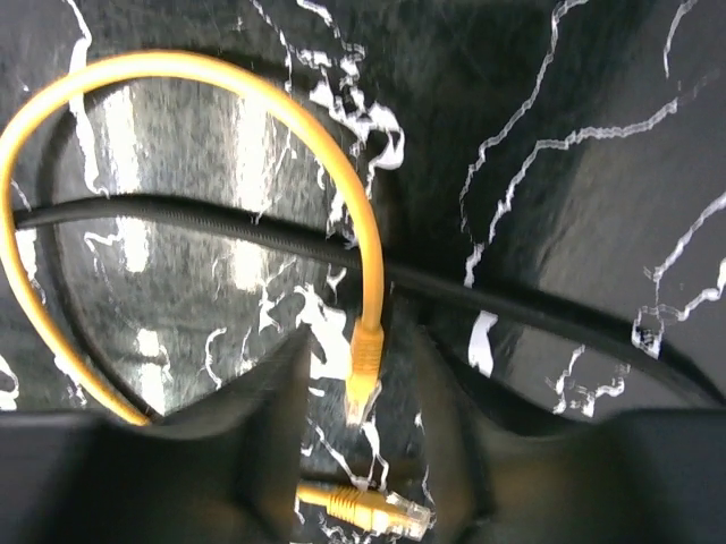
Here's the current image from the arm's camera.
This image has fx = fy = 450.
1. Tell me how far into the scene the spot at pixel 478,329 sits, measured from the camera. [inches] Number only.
5.8
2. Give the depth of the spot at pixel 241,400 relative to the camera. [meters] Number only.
0.084
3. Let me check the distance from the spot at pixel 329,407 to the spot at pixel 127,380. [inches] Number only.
3.7
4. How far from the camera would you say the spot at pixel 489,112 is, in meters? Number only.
0.116
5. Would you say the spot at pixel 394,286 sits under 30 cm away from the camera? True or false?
true
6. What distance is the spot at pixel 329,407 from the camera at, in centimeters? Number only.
17.8
